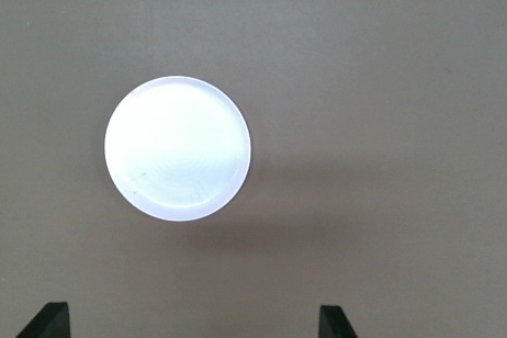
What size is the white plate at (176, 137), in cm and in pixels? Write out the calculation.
True span ~ 18.4 cm
Edge pixels: (145, 83), (209, 213)
Apparent span = sqrt((209 - 145)**2 + (213 - 83)**2) = 145 px
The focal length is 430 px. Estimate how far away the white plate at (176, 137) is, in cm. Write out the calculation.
Depth = focal length * true span / apparent span = 430 * 18.4 / 145 = 54.6 cm
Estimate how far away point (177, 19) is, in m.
0.53
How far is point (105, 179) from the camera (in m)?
0.56
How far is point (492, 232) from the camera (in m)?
0.56
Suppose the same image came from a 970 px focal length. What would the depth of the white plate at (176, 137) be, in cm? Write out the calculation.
Depth = focal length * true span / apparent span = 970 * 18.4 / 145 = 123.1 cm
